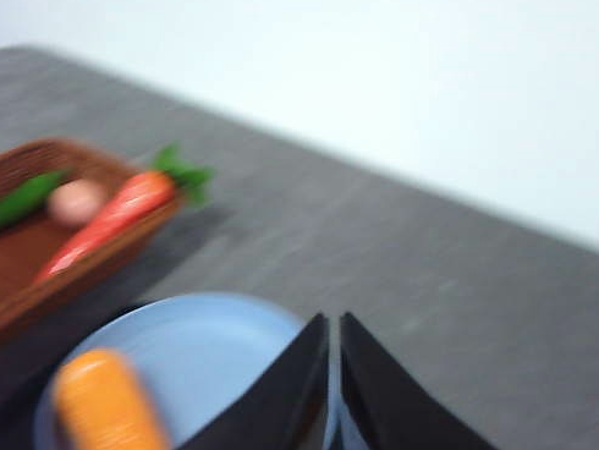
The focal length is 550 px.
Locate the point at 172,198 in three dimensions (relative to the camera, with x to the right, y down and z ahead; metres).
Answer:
(-0.123, -0.026, 0.544)

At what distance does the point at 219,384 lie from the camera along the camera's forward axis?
443mm

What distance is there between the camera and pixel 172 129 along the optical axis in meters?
0.81

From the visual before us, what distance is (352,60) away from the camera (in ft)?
2.36

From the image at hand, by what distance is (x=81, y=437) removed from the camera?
367 mm

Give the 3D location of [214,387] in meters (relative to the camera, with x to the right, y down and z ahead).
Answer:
(-0.065, 0.125, 0.440)

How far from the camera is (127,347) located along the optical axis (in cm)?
44.9

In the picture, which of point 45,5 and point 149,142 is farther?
point 45,5

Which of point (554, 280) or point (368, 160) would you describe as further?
point (368, 160)

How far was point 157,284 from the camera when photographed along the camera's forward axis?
53.9 cm

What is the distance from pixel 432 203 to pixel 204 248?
31.4 centimetres

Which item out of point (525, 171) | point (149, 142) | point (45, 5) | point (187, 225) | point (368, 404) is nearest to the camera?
point (368, 404)

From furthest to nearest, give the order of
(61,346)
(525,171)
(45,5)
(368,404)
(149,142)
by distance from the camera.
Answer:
(45,5)
(149,142)
(525,171)
(61,346)
(368,404)

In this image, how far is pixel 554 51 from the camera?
0.60m

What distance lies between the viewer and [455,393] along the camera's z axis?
1.550ft

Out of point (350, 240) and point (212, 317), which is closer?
point (212, 317)

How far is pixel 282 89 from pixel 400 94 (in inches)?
7.08

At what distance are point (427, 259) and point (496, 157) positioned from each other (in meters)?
0.18

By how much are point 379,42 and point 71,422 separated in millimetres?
539

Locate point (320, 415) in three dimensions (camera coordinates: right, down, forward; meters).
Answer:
(0.004, 0.034, 0.102)

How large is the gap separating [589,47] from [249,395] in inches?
24.76

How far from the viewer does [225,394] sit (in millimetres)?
436

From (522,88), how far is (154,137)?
0.49 m
